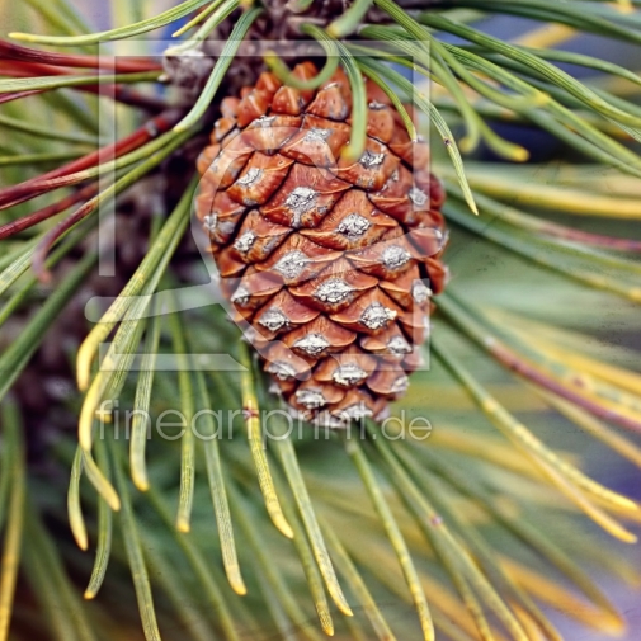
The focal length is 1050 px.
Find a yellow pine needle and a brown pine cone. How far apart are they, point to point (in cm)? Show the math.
Yellow pine needle: pixel (394, 541), depth ≈ 12.9 cm
Brown pine cone: pixel (324, 241), depth ≈ 12.3 cm
Difference in the image plane ≈ 3.8 cm
Depth difference = 12.9 − 12.3 = 0.6 cm
Total distance = √(difference in the image plane² + depth difference²) = √(3.8² + 0.6²) = 3.8 cm
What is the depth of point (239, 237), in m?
0.125
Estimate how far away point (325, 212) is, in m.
0.123
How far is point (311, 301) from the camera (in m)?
0.126
